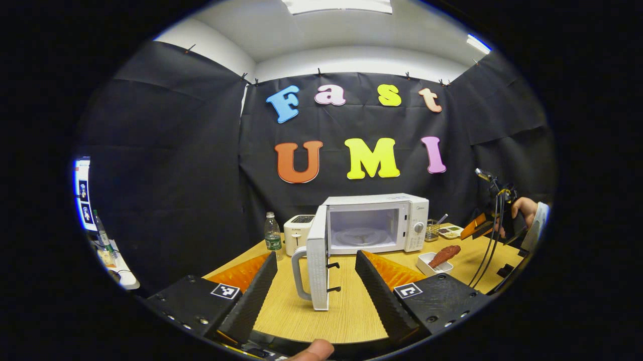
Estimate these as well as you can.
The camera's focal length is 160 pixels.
1. what's the real distance point <336, 239> to point <354, 190>
Options: 42.8cm | 20.2cm
42.8cm
2. Does the gap between the lens and point <336, 239> exceed 40cm?
Options: Yes | No
Yes
3. What's the depth to point <339, 161>?
Options: 64.4cm | 97.3cm | 42.7cm
97.3cm
4. distance point <234, 153> and point <213, 104>
Options: 40.7cm | 62.3cm | 95.2cm | 26.6cm
40.7cm
5. What is the true 3D distance from point <278, 185> to point <232, 149>?
Options: 170.8cm | 19.0cm | 39.5cm | 82.1cm
39.5cm
6. Please report the distance between the lens and point <278, 185>.
Options: 20.4cm | 210.4cm | 96.7cm | 44.5cm
96.7cm
7. Let me know the depth of point <354, 190>.
Options: 67.4cm | 47.7cm | 95.3cm
95.3cm
8. Please tell me the depth of point <234, 153> as seen from the camera.
Options: 90.0cm | 157.6cm | 276.0cm | 483.5cm
90.0cm
